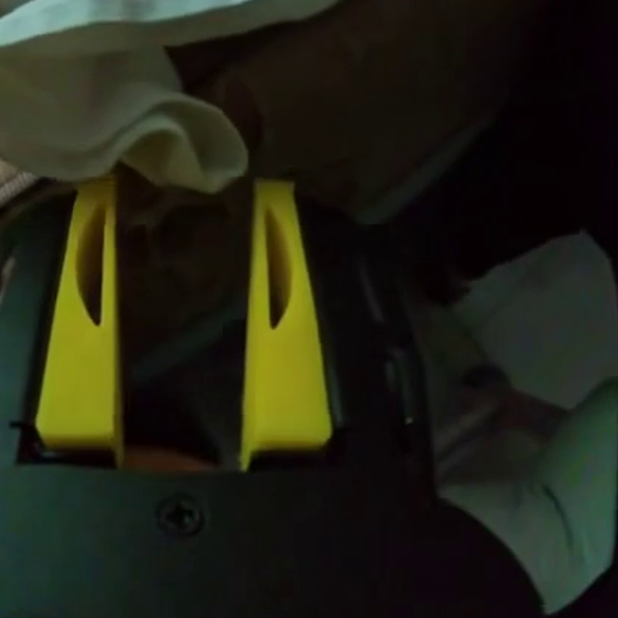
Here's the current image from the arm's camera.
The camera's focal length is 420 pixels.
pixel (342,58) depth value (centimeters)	24
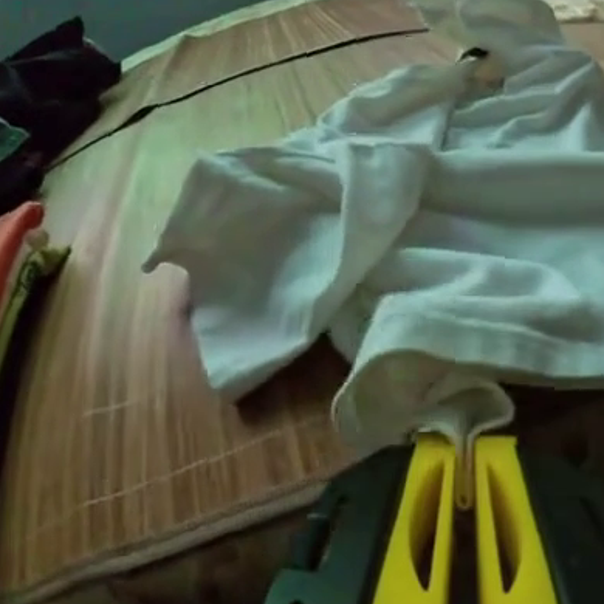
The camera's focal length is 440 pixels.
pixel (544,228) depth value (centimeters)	36
